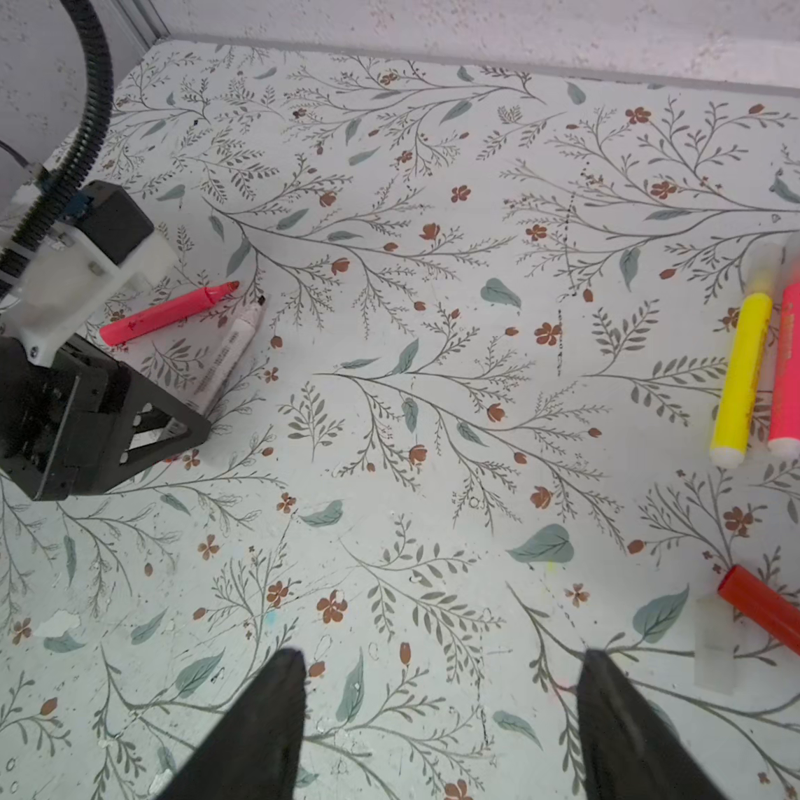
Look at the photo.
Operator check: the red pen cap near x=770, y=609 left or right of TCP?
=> right
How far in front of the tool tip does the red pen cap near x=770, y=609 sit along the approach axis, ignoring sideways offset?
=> 3.3 inches
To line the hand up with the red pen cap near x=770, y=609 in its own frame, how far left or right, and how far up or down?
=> 5.8 inches right / 3.1 inches down
